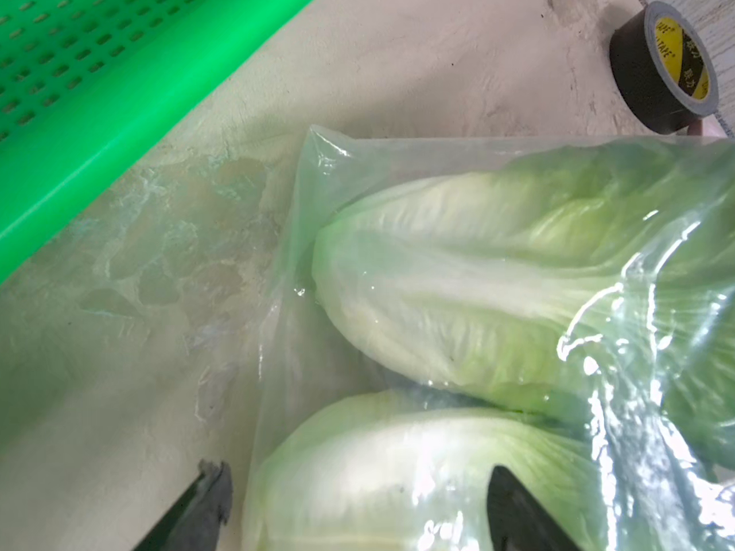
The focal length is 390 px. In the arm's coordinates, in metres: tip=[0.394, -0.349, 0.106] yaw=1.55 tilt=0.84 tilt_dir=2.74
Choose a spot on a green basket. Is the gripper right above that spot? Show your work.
Green basket: at (22, 53)
Going straight down, the gripper lands at: (286, 442)
Error right in the image ≈ -0.118 m
Error up in the image ≈ 0.143 m
Image right, in the arm's axes = (cos(yaw), sin(yaw)) = (cos(1.55), sin(1.55)) = (0.021, 1.000)
Image up, in the arm's axes = (-sin(yaw), cos(yaw)) = (-1.000, 0.021)
Move = error right · image right + error up · image up = -0.118 · (0.021, 1.000) + 0.143 · (-1.000, 0.021) = (-0.145, -0.115) m
New position = tip + move = (0.394, -0.349) + (-0.145, -0.115) = (0.249, -0.464) m
Distance to move = √((-0.145)² + (-0.115)²) = 0.185 m
Lined up (within 0.02 m)? 0.185 ≥ 0.02, so no
